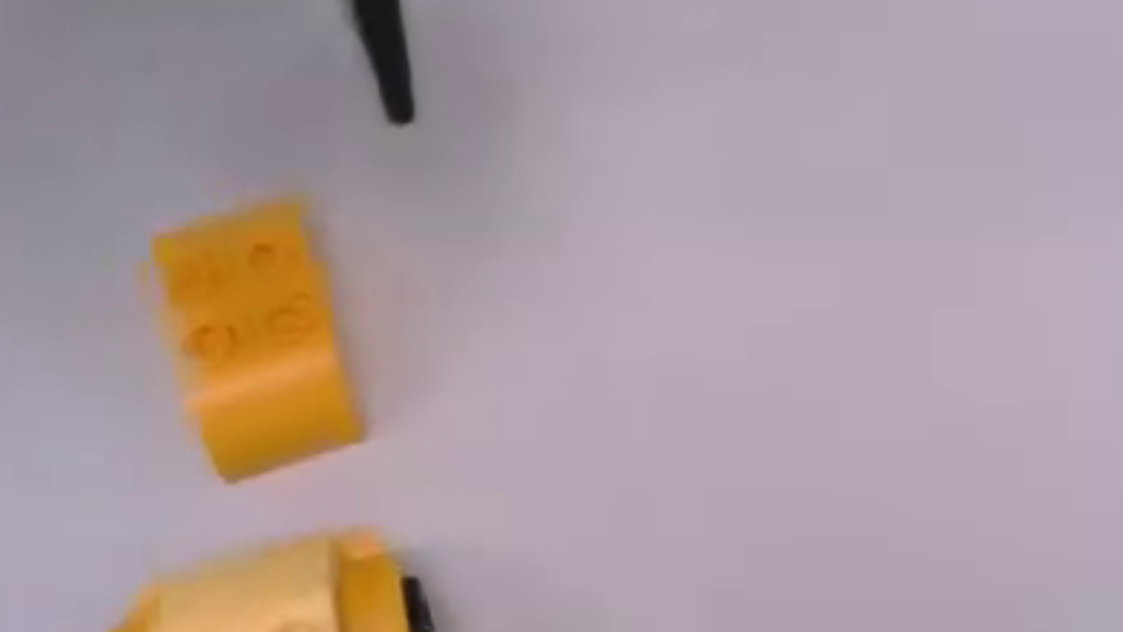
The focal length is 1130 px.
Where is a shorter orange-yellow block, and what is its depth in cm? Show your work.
Position in the image: (259, 337)
Edges: (226, 215), (287, 461)
Size in pixels = sqrt((287 - 226)**2 + (461 - 215)**2) = 253 px
Actual size ~ 5.6 cm
Distance = focal length * actual size / size in pixels = 1130 * 5.6 / 253 = 25.0 cm
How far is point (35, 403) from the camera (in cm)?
25.0
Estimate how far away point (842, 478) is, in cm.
25.8
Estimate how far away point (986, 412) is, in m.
0.27
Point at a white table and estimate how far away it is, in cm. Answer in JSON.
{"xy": [886, 337], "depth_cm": 27.4}
